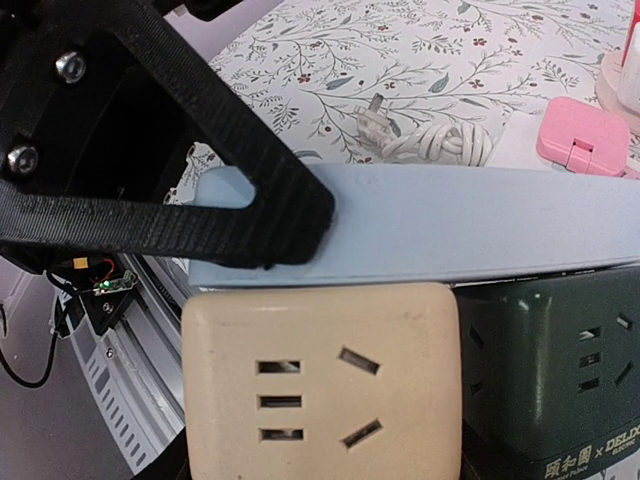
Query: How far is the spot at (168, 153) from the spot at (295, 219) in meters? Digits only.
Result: 0.067
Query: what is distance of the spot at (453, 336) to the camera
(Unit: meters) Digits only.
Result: 0.060
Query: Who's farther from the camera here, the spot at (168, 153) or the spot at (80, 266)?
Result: spot at (80, 266)
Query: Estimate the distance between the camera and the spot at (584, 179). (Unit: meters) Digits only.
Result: 0.073
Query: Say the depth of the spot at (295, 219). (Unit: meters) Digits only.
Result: 0.063
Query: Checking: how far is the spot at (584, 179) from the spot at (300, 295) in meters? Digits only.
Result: 0.081
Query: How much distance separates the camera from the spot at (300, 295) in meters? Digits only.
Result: 0.061
